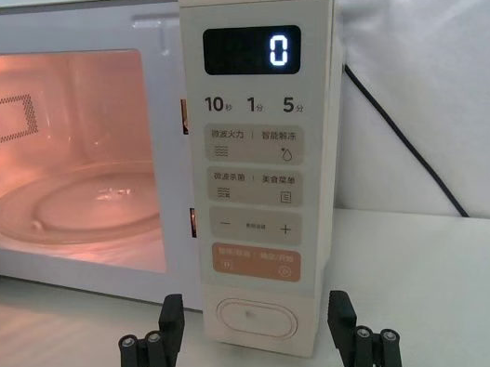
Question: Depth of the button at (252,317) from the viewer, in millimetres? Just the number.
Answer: 255

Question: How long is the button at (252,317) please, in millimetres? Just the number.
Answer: 57

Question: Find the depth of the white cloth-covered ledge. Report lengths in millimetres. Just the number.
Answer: 414

